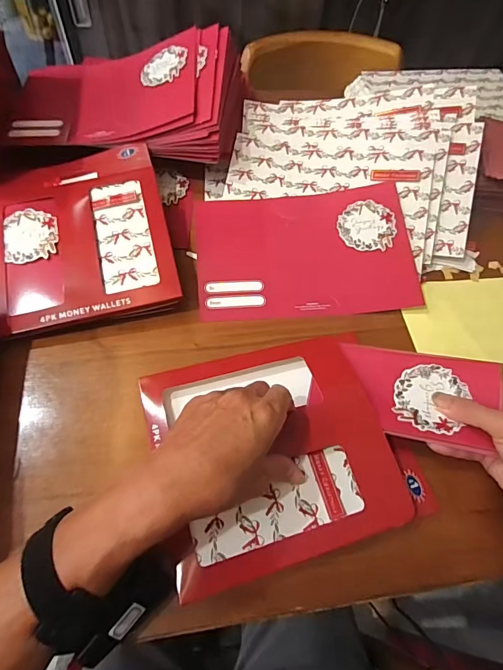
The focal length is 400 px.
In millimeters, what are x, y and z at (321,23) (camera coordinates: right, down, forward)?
(190, -850, 1097)

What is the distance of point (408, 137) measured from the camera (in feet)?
1.67

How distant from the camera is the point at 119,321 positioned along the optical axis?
1.428 ft

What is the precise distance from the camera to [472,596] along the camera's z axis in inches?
37.01

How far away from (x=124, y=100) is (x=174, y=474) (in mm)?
485

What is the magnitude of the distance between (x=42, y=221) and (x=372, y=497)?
43.8 centimetres

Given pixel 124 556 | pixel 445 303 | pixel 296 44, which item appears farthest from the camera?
pixel 296 44

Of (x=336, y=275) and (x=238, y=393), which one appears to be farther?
(x=336, y=275)

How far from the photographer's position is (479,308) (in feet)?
1.56

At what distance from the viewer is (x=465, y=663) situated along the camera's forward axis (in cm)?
61.9

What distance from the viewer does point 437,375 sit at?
39.2cm

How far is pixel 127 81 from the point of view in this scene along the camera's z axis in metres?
0.54

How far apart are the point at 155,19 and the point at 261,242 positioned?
0.95 m

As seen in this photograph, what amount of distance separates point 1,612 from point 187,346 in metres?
0.26

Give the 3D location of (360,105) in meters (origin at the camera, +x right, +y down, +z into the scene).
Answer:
(0.150, -0.315, 0.551)

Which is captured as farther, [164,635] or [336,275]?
[336,275]

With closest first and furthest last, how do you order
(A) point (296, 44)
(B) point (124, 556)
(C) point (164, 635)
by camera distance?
(B) point (124, 556) → (C) point (164, 635) → (A) point (296, 44)

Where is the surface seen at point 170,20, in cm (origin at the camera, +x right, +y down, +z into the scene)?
(-21.3, -82.4, 105.2)

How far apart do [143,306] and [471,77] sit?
659 mm

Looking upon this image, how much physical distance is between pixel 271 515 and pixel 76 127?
0.51 metres

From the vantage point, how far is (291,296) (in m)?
0.46

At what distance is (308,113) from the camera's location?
563 millimetres
